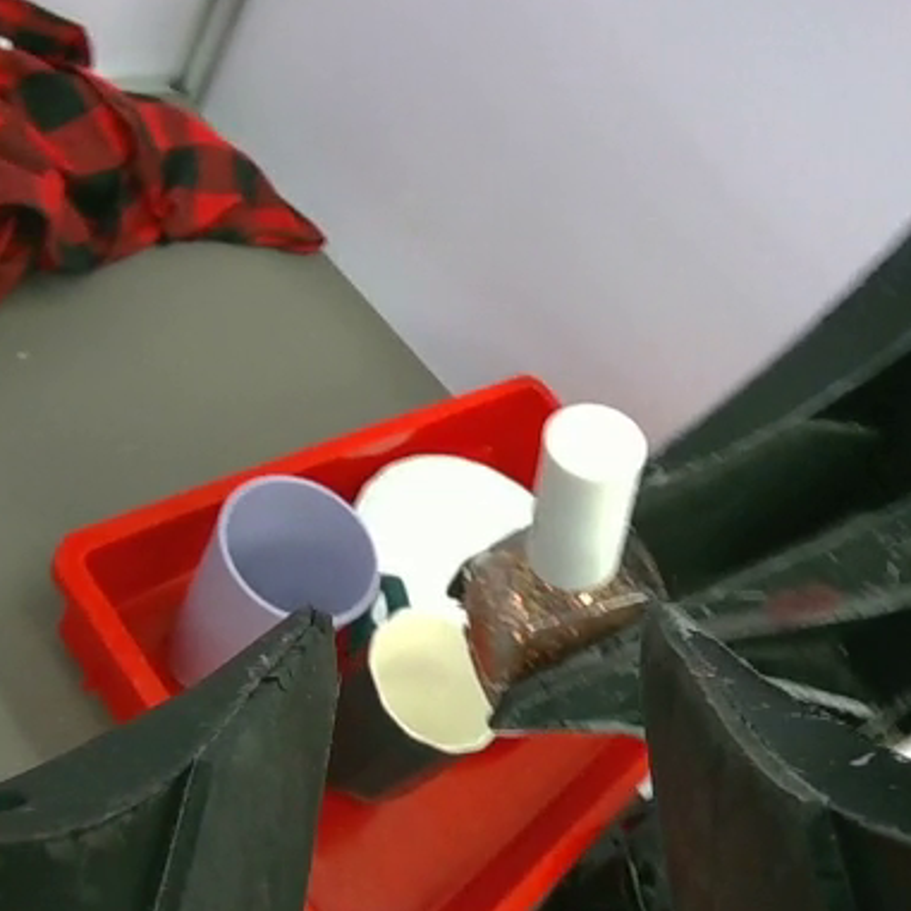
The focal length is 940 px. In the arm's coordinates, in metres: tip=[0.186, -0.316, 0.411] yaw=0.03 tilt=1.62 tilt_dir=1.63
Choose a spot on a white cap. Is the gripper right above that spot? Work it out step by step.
White cap: pixel (591, 443)
Spot straight below the gripper: below the image
Error right in the image ≈ 0.002 m
Error up in the image ≈ 0.017 m
Image right, in the arm's axes = (cos(yaw), sin(yaw)) = (cos(0.03), sin(0.03)) = (1.000, 0.030)
Image up, in the arm's axes = (-sin(yaw), cos(yaw)) = (-0.030, 1.000)
Move = error right × image right + error up × image up = 0.002 × (1.000, 0.030) + 0.017 × (-0.030, 1.000) = (0.001, 0.017) m
Goal = tip + move = (0.186, -0.316) + (0.001, 0.017) = (0.187, -0.299) m
Distance to move = √(0.001² + 0.017²) = 0.017 m
Lined up (within 0.02 m)? 0.017 < 0.02, so yes
